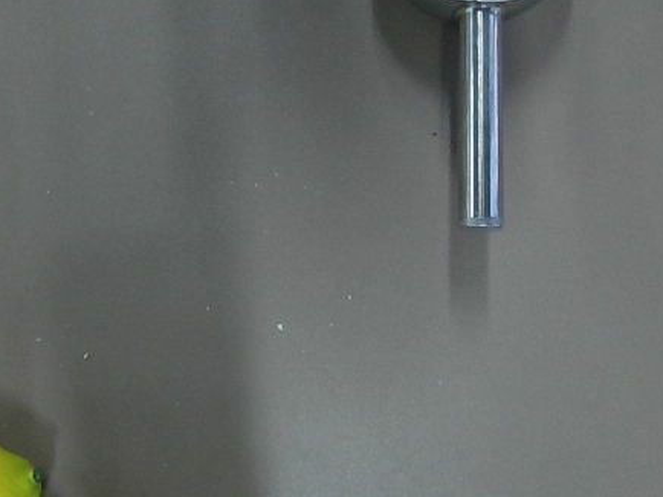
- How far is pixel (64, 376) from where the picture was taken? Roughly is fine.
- About 35 centimetres from the camera.
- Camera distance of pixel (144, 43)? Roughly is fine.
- 35 centimetres from the camera.
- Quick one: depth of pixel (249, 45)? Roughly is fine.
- Approximately 35 centimetres.
